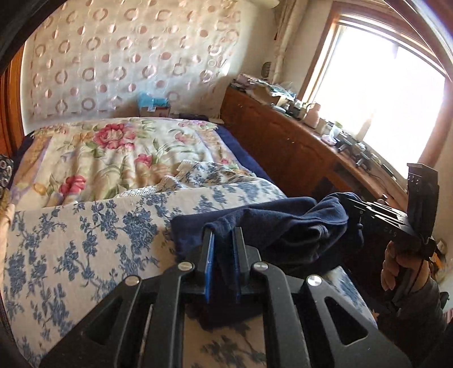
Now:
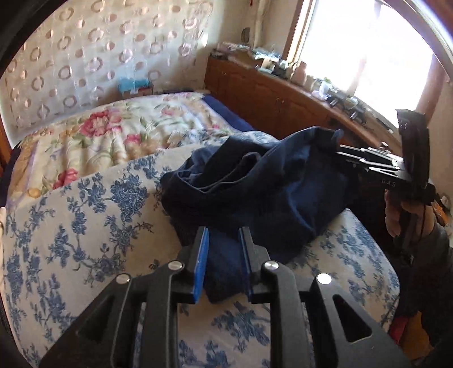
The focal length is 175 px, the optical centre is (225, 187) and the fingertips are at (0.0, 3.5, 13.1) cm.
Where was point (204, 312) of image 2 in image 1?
[196, 338]
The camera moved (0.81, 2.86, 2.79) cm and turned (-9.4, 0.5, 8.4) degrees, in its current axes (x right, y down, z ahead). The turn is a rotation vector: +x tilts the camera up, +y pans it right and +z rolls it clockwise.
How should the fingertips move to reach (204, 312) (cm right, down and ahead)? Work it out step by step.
In image 1: (196, 338)
Lens distortion: too large to triangulate
Depth ≈ 13.1 cm
Right of the camera ≈ -1.9 cm
Down from the camera ≈ 11.6 cm
From the fingertips = (right, down, depth) − fingertips = (-1.9, 11.6, 13.1) − (0.0, 3.5, 13.1) = (-1.9, 8.1, 0.0) cm
Between the fingers? no
